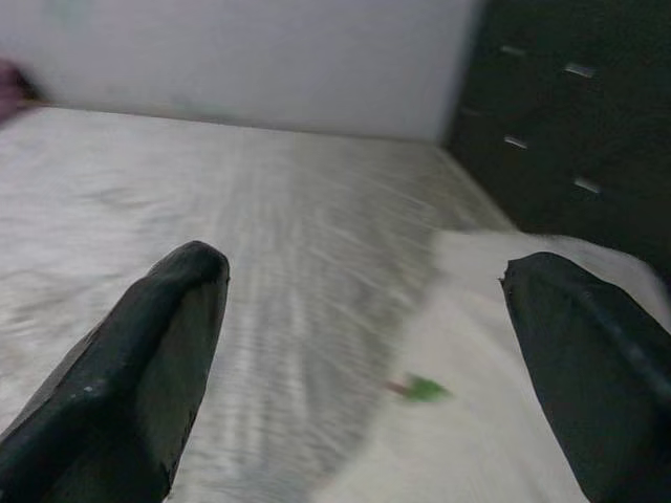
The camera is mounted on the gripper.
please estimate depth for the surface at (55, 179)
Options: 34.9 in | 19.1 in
34.9 in
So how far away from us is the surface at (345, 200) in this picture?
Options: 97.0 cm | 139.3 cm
97.0 cm
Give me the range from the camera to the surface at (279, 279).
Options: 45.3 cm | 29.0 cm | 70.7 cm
70.7 cm
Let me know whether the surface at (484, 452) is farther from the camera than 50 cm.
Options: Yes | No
No
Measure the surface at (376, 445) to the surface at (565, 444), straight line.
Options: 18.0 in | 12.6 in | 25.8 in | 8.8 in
12.6 in
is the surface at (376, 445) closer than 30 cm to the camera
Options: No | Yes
No
